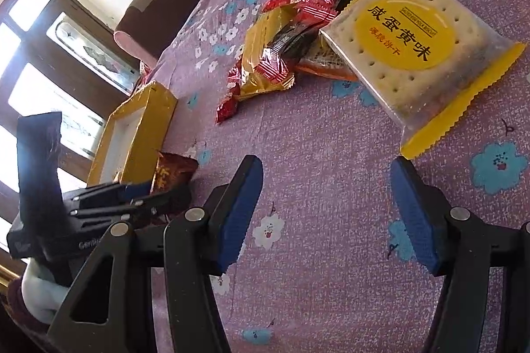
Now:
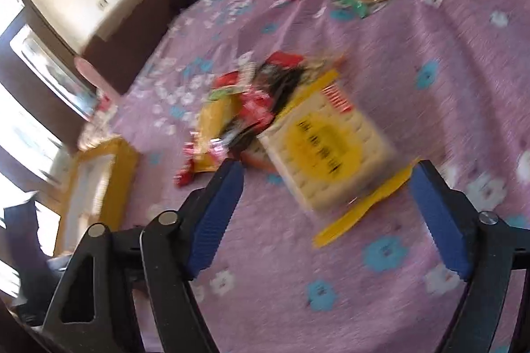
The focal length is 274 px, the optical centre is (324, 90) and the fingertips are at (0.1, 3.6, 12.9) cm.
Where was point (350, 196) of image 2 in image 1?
[445, 88]
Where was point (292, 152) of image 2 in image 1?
[364, 42]
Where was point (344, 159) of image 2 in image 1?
[433, 41]
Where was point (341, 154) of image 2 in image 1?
[428, 36]
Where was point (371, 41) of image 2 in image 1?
out of view
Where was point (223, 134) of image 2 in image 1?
[275, 41]
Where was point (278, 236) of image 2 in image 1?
[345, 161]
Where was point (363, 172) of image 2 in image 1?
[459, 55]
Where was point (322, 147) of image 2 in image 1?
[403, 30]
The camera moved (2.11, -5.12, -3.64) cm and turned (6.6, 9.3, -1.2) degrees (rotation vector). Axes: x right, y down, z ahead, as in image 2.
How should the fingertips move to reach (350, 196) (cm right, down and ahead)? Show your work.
Same point in image 1: (445, 88)
Lens distortion: too large to triangulate
Depth ≈ 16.1 cm
Right of the camera ≈ 1.6 cm
Down from the camera ≈ 6.6 cm
Offset = (right, down, depth) − fingertips = (1.6, 6.6, 16.1) − (0.1, 3.6, 12.9) = (1.5, 3.0, 3.2) cm
Between the fingers? no
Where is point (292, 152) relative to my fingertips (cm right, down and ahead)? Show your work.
Same point in image 1: (364, 42)
Lens distortion: small
Without the rotation = (364, 42) rotated by (-6.6, -9.3, 1.2) degrees = (320, 75)
Disparity in y = 75 − 152 = -77 px
Pixels from centre = 75 − 90 = -15 px
Depth = (focal length × move down − pixels from centre × move ahead) ÷ disparity = (274 × (-5.12) − (-15) × (-3.64)) ÷ (-77) = (-1402.88 − 54.6) ÷ (-77) = -1457.48 ÷ (-77) = 18.9 cm
Right of the camera ≈ -2.3 cm
Down from the camera ≈ 4.4 cm
Offset = (right, down, depth) − fingertips = (-2.3, 4.4, 18.9) − (0.1, 3.6, 12.9) = (-2.4, 0.8, 6.0) cm
Between the fingers? no
